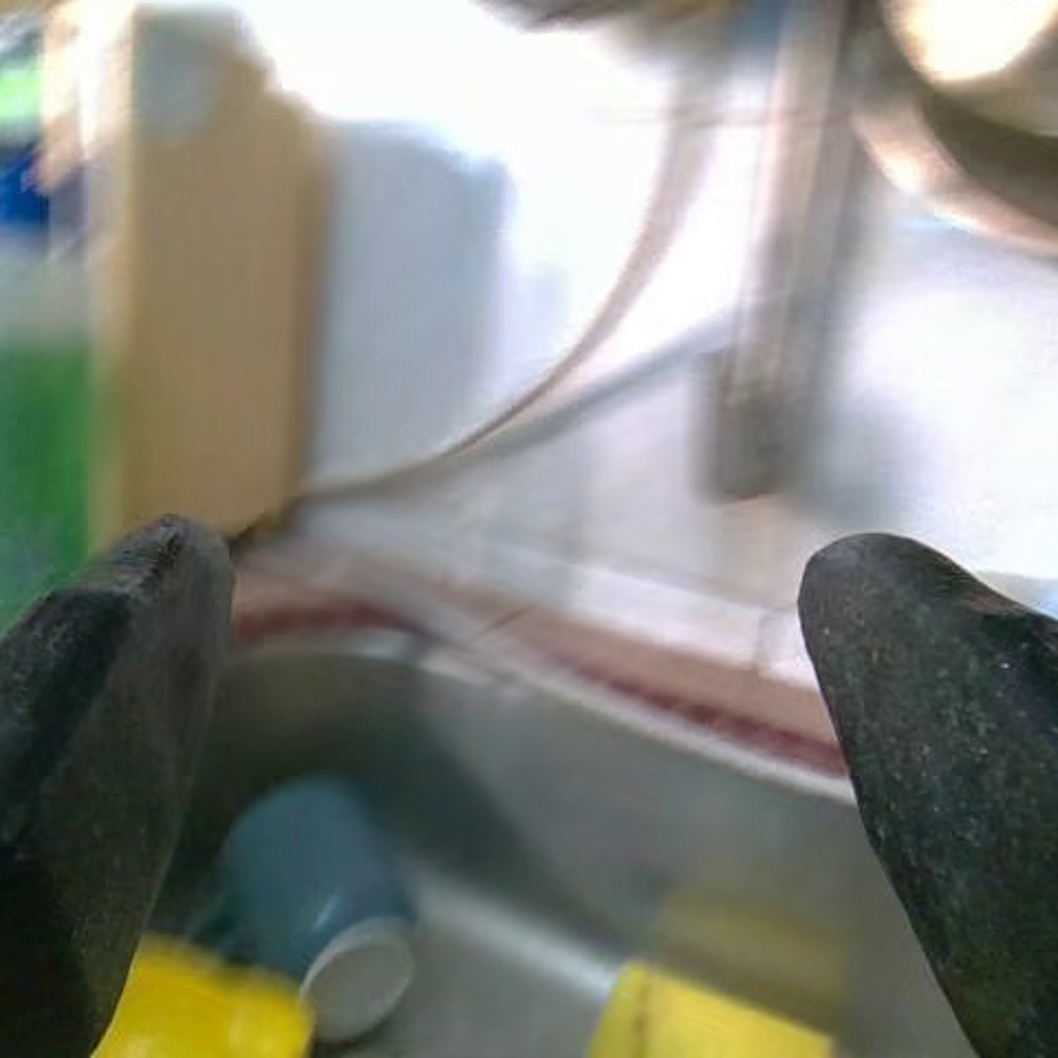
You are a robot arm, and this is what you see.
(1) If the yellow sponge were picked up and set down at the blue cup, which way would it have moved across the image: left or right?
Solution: left
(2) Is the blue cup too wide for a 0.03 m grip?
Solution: Yes.
